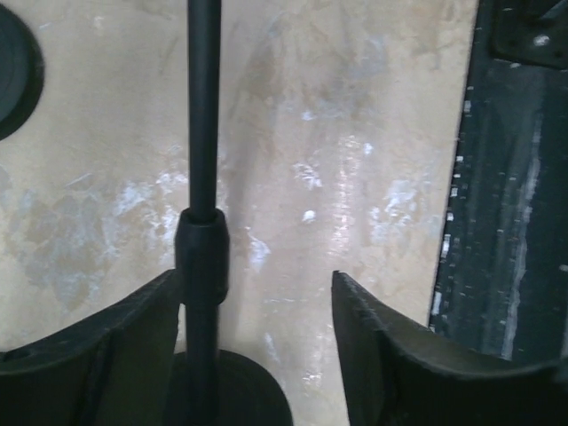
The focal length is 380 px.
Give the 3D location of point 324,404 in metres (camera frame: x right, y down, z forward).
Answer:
(0.030, 0.144, 0.286)

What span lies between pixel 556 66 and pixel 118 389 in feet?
1.252

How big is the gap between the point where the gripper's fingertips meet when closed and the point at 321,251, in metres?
0.149

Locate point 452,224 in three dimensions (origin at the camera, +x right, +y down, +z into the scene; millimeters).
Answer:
(133, 9, 303)

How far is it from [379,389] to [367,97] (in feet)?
0.844

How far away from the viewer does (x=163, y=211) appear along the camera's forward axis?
0.277 meters

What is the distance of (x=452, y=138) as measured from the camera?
1.015ft

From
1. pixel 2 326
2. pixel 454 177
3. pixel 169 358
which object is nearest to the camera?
pixel 169 358

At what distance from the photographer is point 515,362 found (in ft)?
0.987

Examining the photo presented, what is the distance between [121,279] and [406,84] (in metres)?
0.264

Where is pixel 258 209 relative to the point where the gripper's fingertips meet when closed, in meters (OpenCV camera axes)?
(-0.008, -0.029, 0.138)

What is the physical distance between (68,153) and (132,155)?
0.045 metres

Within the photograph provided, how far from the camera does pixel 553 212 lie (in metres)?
0.310

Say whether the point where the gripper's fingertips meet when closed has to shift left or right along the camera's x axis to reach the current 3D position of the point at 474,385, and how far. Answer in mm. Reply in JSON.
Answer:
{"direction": "right", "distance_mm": 34}

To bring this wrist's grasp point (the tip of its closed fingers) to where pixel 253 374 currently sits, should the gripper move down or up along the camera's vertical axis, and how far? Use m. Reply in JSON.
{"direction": "down", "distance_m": 0.091}

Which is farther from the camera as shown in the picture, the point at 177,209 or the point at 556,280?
the point at 556,280

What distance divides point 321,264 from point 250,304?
6.1 centimetres

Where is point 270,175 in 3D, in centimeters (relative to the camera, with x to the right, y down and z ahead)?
(-1.1, -2.8, 28.9)

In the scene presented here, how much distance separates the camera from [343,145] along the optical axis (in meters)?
0.297

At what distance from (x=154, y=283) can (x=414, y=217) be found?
230mm

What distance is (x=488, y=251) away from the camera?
11.97 inches

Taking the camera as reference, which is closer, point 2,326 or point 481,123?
point 2,326

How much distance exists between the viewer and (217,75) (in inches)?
5.07

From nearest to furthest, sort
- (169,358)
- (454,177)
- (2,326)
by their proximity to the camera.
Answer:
(169,358) < (2,326) < (454,177)

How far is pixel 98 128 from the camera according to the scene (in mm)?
274

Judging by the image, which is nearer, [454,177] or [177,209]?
[177,209]

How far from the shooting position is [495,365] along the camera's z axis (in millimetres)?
63
